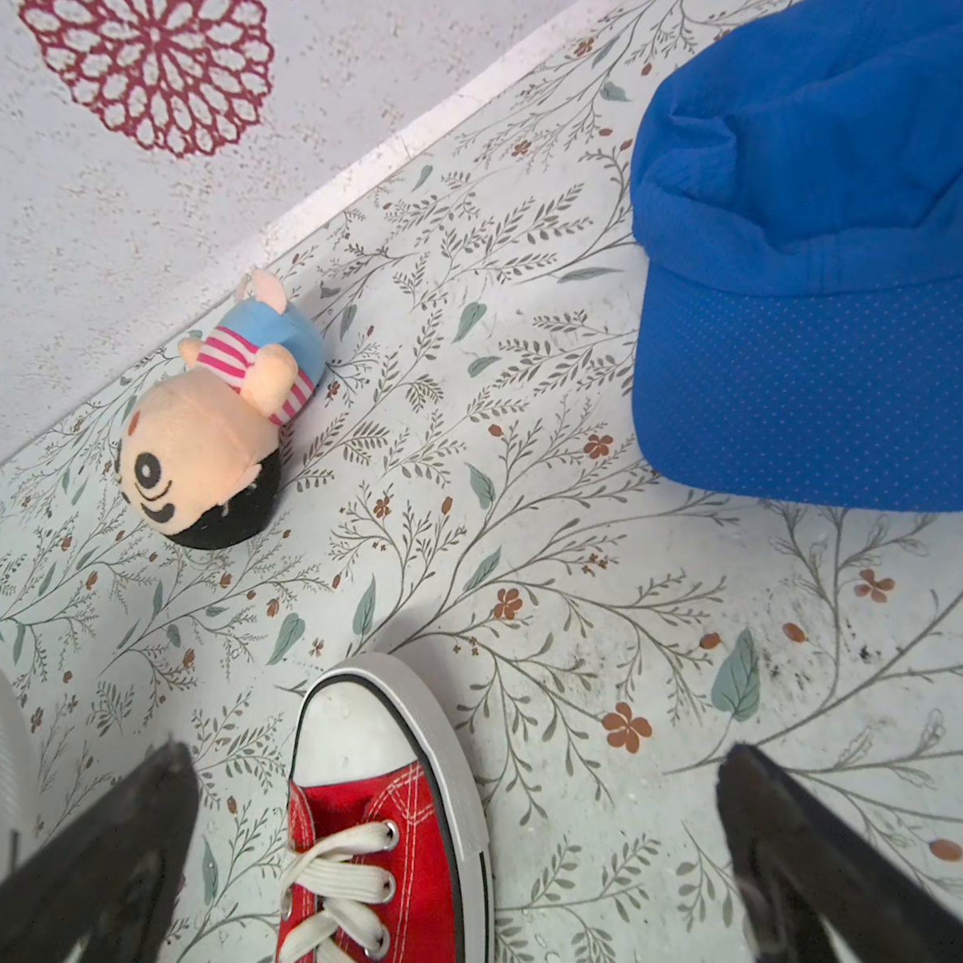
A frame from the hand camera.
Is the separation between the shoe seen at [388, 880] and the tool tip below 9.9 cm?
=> No.
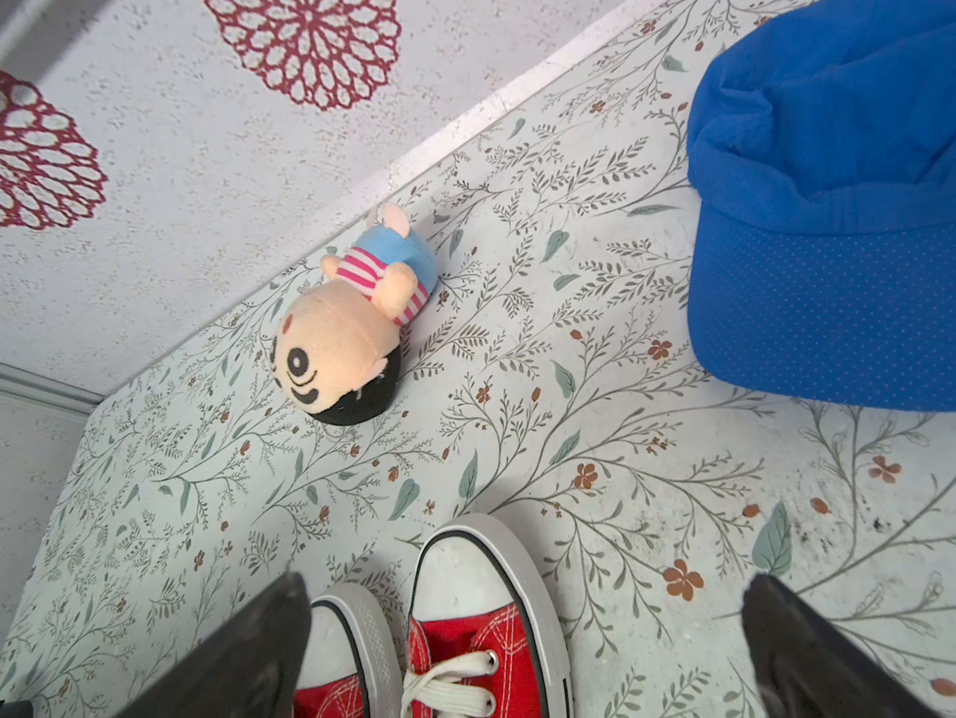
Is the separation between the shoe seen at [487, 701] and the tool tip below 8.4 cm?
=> No.
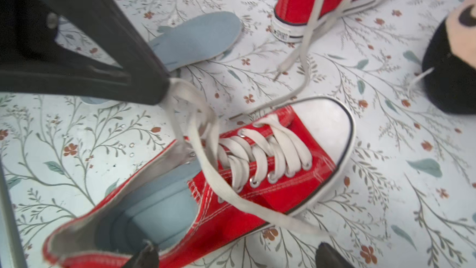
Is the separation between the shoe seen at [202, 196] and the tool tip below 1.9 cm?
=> No.
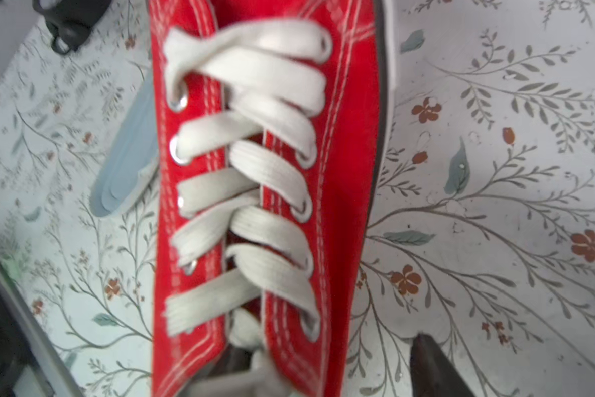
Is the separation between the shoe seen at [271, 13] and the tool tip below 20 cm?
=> Yes.
